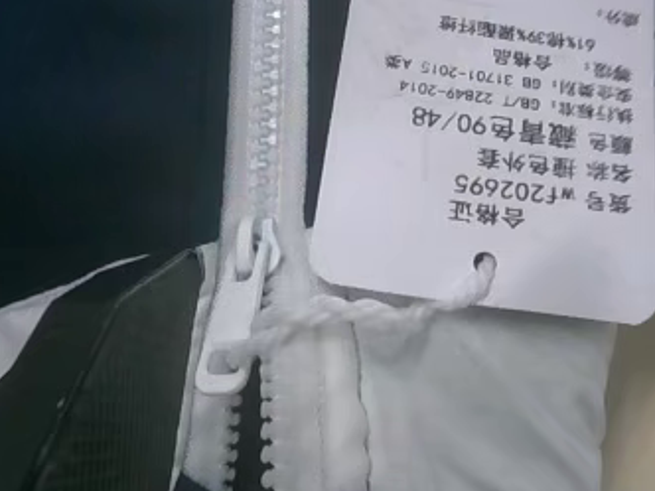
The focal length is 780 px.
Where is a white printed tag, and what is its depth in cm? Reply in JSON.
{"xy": [494, 125], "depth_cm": 13.7}
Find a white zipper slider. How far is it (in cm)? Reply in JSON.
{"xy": [251, 261], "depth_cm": 13.2}
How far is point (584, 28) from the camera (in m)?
0.146
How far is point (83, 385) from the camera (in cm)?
6.5
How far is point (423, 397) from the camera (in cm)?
12.5
